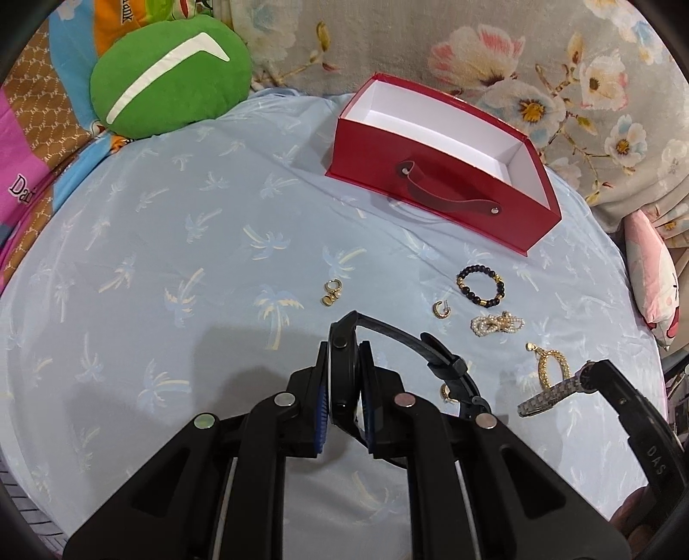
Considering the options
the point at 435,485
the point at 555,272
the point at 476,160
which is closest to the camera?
the point at 435,485

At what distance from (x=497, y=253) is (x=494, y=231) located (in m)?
0.034

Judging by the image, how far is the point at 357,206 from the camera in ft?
1.022

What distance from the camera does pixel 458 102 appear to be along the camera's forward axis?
382 mm

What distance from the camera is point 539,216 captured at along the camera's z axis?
27.6cm

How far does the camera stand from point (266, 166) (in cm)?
32.6

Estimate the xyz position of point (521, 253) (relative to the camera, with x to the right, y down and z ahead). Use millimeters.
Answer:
(268, -39, 338)

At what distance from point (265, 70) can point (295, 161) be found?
0.344 m

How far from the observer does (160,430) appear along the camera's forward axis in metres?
0.139

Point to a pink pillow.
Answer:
[650,275]

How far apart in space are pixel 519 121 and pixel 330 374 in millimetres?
662

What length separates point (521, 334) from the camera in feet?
0.824

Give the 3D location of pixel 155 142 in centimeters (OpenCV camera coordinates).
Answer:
(-33.5, -24.4, 33.6)

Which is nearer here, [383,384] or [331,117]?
[383,384]

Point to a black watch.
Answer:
(413, 345)

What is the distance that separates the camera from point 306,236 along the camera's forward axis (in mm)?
269

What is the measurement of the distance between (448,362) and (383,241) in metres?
0.188

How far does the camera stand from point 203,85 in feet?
1.189

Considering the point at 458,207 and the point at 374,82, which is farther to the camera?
the point at 374,82

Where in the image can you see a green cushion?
[167, 77]
